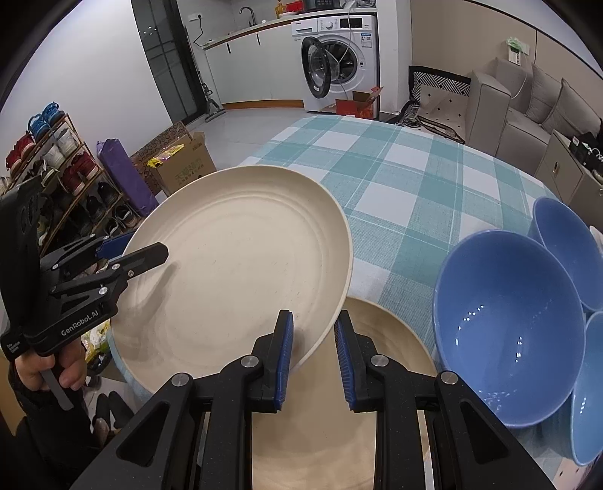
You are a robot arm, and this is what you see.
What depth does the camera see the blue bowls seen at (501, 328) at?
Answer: 17.2 cm
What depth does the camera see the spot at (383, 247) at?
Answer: 26.8 cm
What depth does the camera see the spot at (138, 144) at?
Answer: 109.6 cm
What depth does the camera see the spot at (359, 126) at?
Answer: 46.1 cm
